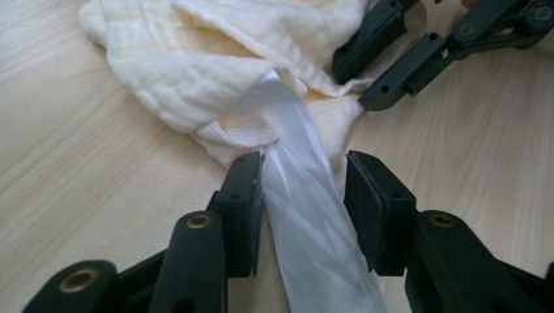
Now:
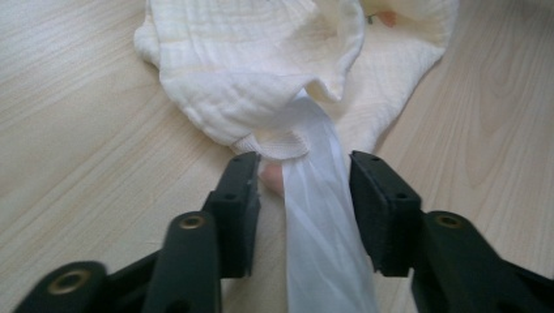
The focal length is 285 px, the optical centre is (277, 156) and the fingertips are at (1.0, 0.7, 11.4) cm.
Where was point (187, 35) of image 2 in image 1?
[140, 13]
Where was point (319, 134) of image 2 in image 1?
[291, 118]
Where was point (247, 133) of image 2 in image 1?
[210, 119]
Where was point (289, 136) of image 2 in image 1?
[258, 121]
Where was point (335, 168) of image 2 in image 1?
[314, 154]
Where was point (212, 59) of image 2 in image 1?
[169, 39]
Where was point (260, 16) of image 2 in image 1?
out of view
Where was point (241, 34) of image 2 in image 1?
[202, 12]
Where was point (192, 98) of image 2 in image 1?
[146, 80]
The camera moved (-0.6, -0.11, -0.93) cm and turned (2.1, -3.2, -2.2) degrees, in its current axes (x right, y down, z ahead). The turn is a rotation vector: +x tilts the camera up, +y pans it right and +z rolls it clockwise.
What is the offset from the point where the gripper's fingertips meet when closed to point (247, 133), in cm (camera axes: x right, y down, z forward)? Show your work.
Same point in image 1: (210, 119)
Lens distortion: small
Without the rotation = (210, 119) rotated by (-2.1, 3.2, 2.2) degrees = (228, 128)
Shift in x = 228 - 247 = -19 px
Pixels from centre = 228 - 277 = -49 px
Depth = (focal length * move right - pixels from centre * move ahead) / shift = (285 * (-0.6) - (-49) * (-0.93)) / (-19) = (-171 - 45.57) / (-19) = -216.57 / (-19) = 11.4 cm
Right of the camera = (x - centre x) * depth / focal length = (247 - 277) * 11.4 / 285 = -1.2 cm
Down from the camera = (y - centre y) * depth / focal length = (133 - 156) * 11.4 / 285 = -0.9 cm
Offset = (right, down, depth) - fingertips = (-1.2, -0.9, 11.4) - (1.0, 0.7, 11.4) = (-2.2, -1.6, 0.0) cm
Between the fingers? maybe
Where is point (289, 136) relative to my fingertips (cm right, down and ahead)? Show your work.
Same point in image 1: (258, 121)
Lens distortion: small
Without the rotation = (258, 121) rotated by (-2.1, 3.2, 2.2) degrees = (275, 131)
Shift in x = 275 - 289 = -14 px
Pixels from centre = 275 - 277 = -2 px
Depth = (focal length * move right - pixels from centre * move ahead) / shift = (285 * (-0.6) - (-2) * (-0.93)) / (-14) = (-171 - 1.86) / (-14) = -172.86 / (-14) = 12.3 cm
Right of the camera = (x - centre x) * depth / focal length = (289 - 277) * 12.3 / 285 = 0.5 cm
Down from the camera = (y - centre y) * depth / focal length = (136 - 156) * 12.3 / 285 = -0.9 cm
Offset = (right, down, depth) - fingertips = (0.5, -0.9, 12.3) - (1.0, 0.7, 11.4) = (-0.5, -1.6, 0.9) cm
Between the fingers? maybe
